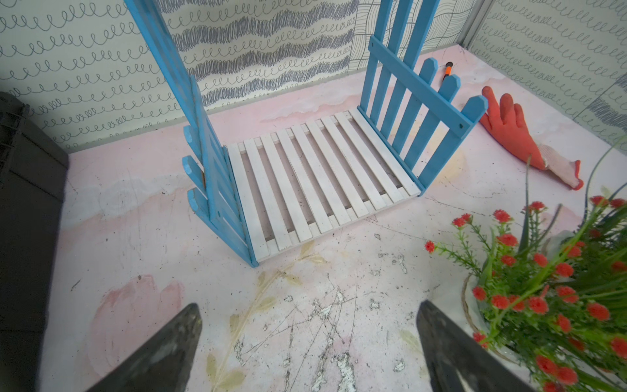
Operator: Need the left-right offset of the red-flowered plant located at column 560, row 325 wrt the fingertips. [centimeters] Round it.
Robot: 16 centimeters right
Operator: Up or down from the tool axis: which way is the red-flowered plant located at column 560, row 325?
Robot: down
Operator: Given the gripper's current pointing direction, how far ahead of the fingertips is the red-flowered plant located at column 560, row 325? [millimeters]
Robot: 26 millimeters
